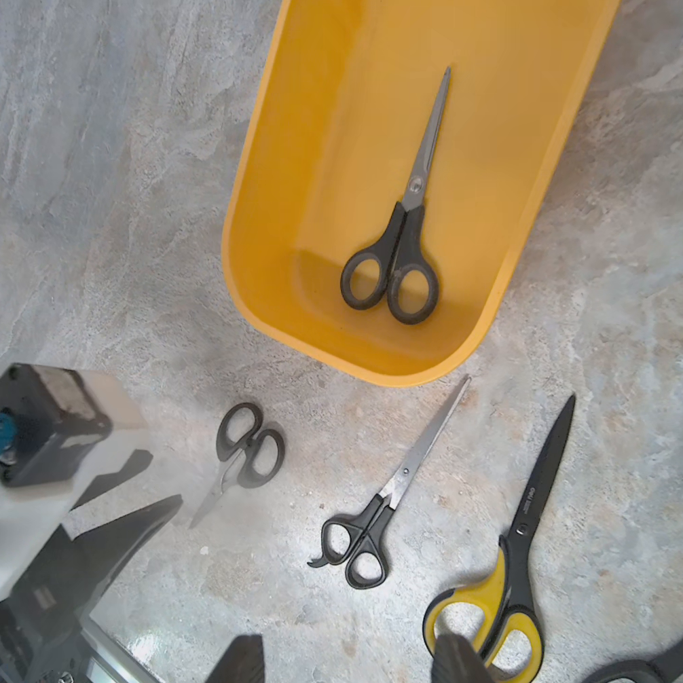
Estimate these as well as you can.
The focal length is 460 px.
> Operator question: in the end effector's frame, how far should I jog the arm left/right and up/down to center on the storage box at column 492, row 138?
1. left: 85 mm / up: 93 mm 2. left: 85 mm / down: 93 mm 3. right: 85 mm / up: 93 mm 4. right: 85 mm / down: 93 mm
3. right: 85 mm / up: 93 mm
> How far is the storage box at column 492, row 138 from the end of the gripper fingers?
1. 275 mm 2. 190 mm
1. 275 mm
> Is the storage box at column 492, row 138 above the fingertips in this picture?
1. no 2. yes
2. yes
